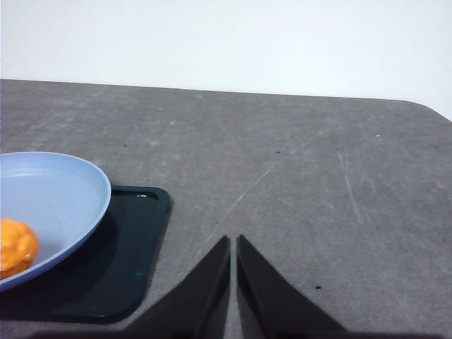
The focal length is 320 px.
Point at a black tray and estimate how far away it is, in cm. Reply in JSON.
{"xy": [97, 285], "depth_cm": 25.0}
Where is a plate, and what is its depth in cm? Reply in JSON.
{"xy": [55, 192], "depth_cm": 34.1}
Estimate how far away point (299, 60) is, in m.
0.69
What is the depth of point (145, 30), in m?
0.65
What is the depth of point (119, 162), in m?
0.42
